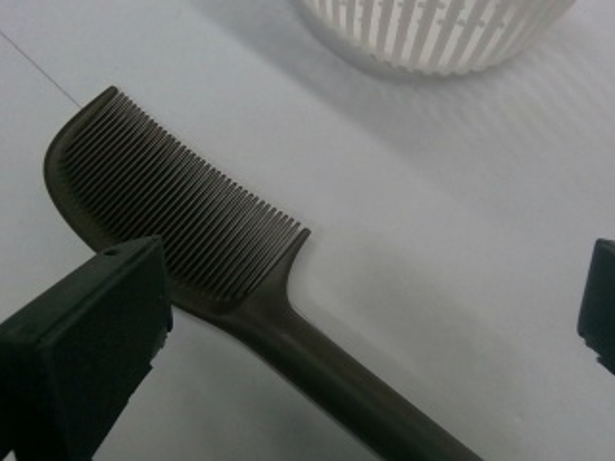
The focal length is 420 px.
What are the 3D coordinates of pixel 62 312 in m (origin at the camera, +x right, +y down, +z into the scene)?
(-0.037, 0.012, 0.064)

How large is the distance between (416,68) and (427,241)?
2.64 inches

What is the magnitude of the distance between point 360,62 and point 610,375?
0.15 meters

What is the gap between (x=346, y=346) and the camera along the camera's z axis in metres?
0.15

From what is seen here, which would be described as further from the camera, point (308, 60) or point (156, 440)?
point (308, 60)

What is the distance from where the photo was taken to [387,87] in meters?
0.17

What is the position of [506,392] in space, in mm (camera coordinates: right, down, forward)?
(70, 57, 141)

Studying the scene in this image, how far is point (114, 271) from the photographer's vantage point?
0.08 metres

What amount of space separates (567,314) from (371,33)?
0.409ft

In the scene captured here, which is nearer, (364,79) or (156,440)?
(156,440)

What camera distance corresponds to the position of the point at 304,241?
0.15m

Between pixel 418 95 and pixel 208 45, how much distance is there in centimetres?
9.0

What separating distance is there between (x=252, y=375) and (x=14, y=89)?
15.4 cm

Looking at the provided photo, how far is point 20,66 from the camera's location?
0.18 m

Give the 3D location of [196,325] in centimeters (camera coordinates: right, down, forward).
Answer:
(-4.0, 3.5, 15.4)

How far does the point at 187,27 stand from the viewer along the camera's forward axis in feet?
0.59

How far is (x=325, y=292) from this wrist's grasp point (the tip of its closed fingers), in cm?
4.5

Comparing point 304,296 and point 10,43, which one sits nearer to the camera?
point 304,296

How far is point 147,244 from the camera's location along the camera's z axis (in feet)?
0.29

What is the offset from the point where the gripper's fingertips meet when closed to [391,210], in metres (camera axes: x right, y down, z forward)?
(0.016, -0.016, 0.046)

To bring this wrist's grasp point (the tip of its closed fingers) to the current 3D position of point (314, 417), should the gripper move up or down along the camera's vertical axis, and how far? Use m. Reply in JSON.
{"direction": "down", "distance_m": 0.057}

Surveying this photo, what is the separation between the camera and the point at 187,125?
0.17 metres

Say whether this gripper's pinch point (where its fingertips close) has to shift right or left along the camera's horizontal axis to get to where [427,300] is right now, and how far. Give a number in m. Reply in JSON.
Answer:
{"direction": "right", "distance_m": 0.028}

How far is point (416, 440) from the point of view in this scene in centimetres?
12.6

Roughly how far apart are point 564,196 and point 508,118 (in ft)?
0.12
